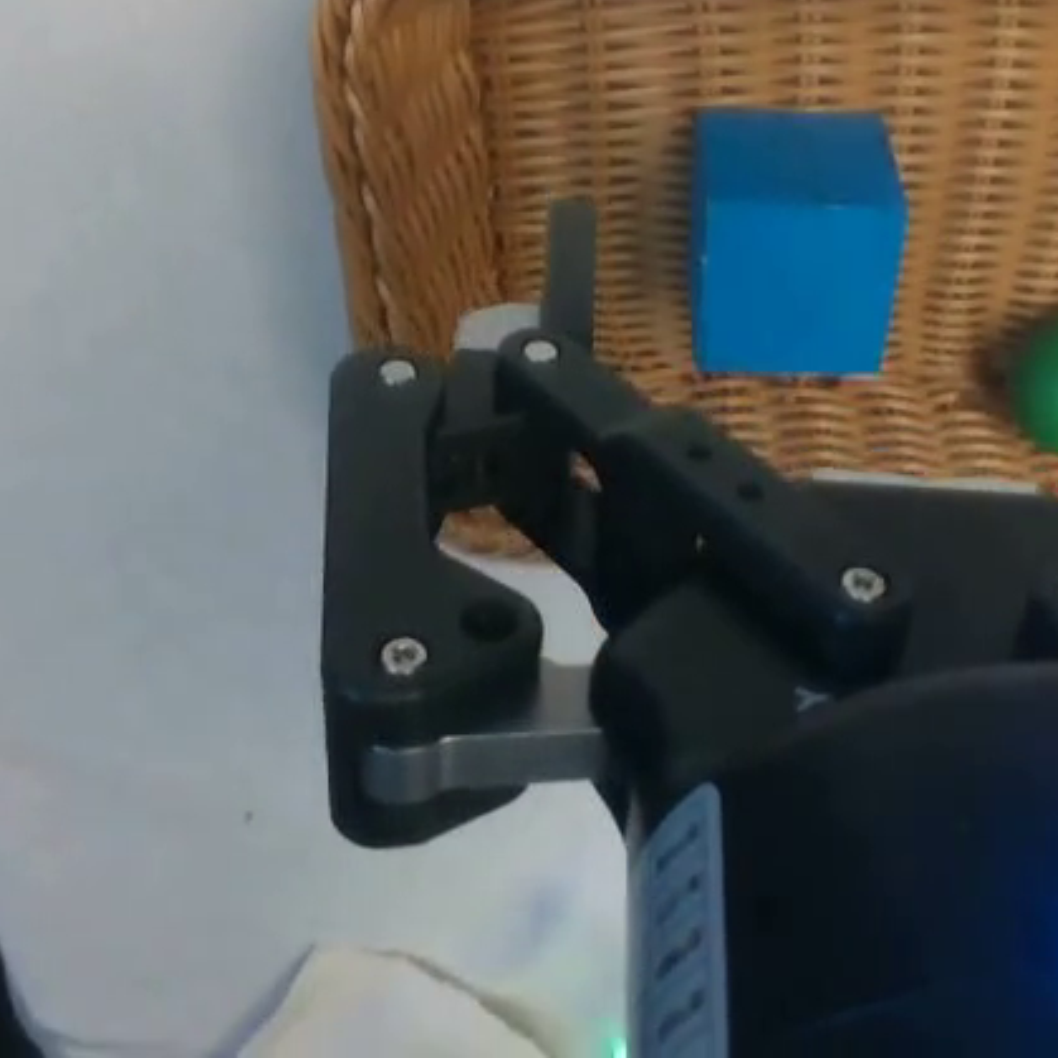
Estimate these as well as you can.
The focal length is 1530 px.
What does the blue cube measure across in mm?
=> 49 millimeters
